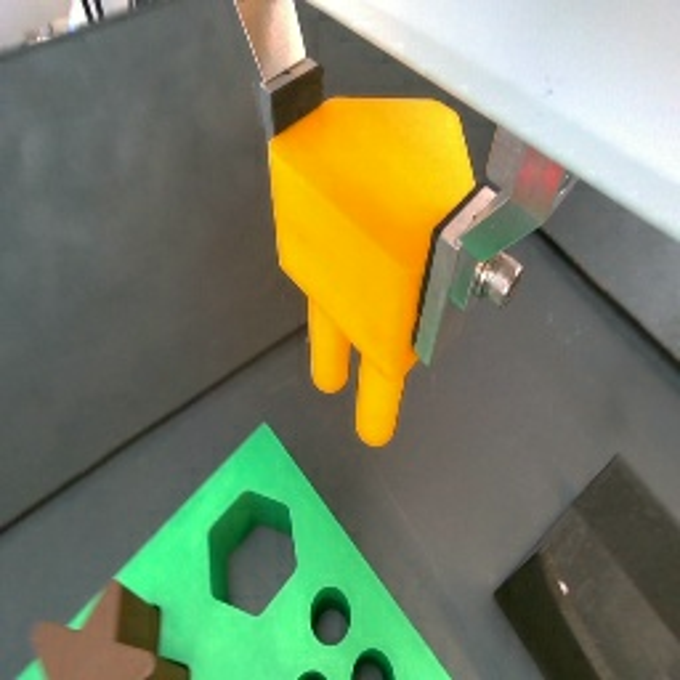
In the comparison between the green board near (197,545) and the spot at pixel (224,83), the closer to the camera is the green board near (197,545).
Along the camera's viewing axis, the spot at pixel (336,136) is 142 millimeters out.
The estimated depth of the spot at pixel (221,654) from the camera is 213 millimeters.
Taking depth into account, the spot at pixel (237,306) and the green board near (197,545) are 147 millimeters apart.
Looking through the camera, the spot at pixel (216,160) is about 317 millimeters away.
The spot at pixel (237,306) sits 336 millimeters from the camera.
The distance from the camera to the spot at pixel (54,150) is 275 millimeters.
